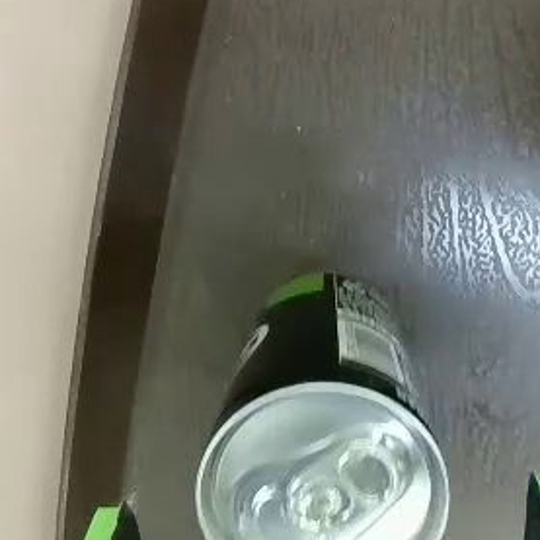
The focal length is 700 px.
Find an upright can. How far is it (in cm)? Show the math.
Pixel: (322, 494)
Opposite edges: (195, 491), (417, 411)
Size in pixels = sqrt((417 - 195)^2 + (491 - 411)^2) = 236 px
True size: about 4.8 cm
Depth = focal length * true size / size in pixels = 700 * 4.8 / 236 = 14.2 cm
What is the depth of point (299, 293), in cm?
22.6
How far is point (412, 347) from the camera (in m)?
0.25
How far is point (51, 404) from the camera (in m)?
0.27
